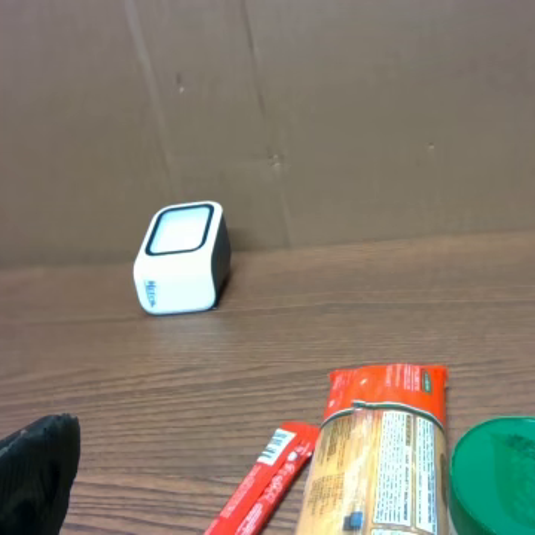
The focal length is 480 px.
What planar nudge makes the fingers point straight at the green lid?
Correction is 7.1cm right and 8.6cm down.

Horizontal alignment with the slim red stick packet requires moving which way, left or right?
Left!

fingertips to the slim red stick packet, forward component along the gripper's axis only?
12.3cm ahead.

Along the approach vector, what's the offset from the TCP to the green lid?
The green lid: 5.6cm.

